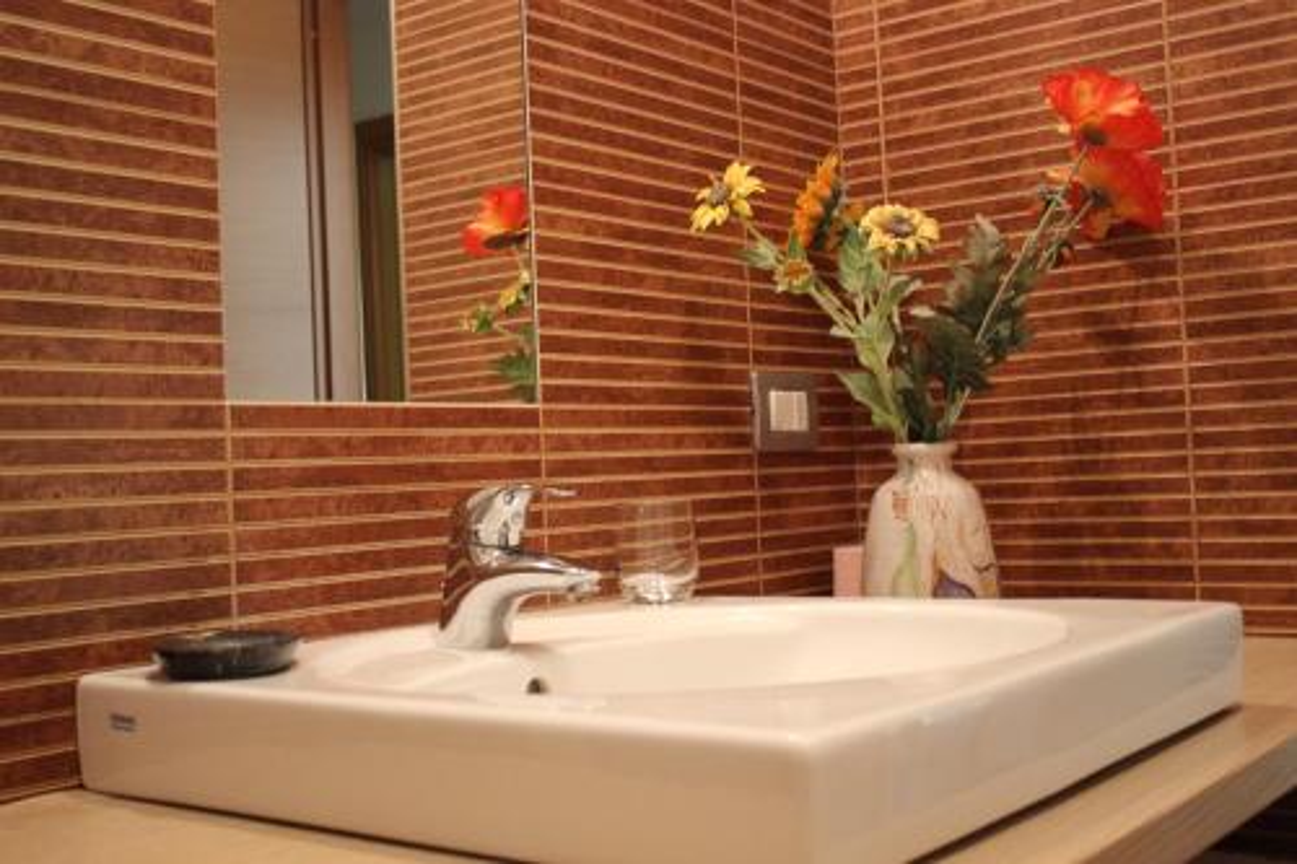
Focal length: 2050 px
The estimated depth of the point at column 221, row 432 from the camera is 1751mm.
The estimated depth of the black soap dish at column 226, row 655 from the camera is 1560mm.
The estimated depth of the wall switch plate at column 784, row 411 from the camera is 2363mm.
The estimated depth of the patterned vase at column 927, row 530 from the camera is 2125mm.
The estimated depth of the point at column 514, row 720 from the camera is 1382mm.
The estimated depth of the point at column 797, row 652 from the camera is 1889mm.
